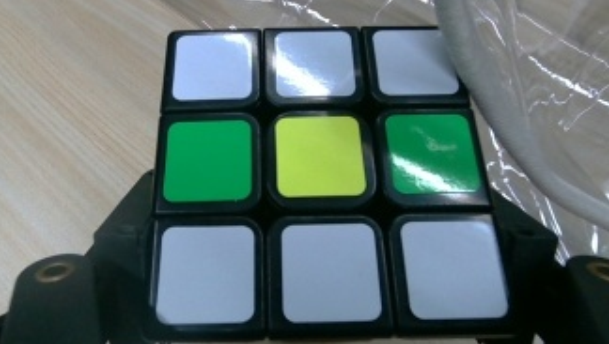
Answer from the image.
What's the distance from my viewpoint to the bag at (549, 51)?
18.4 cm.

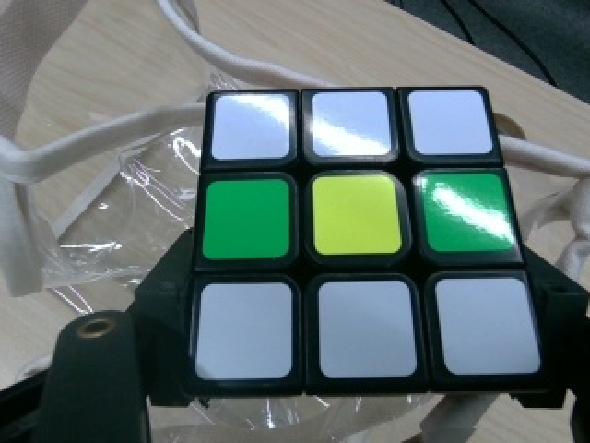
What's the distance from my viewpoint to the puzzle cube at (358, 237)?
7.4 cm.

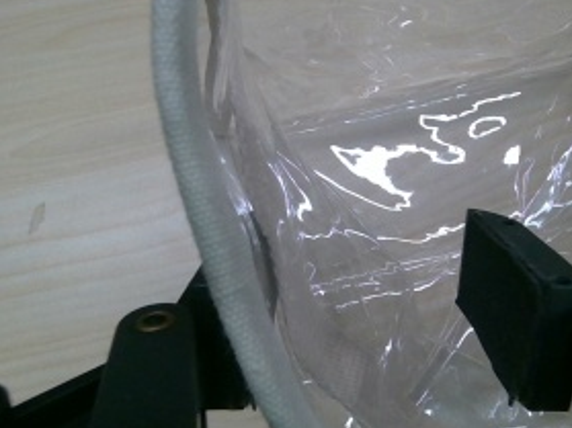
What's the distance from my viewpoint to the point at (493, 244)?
8.6 cm.

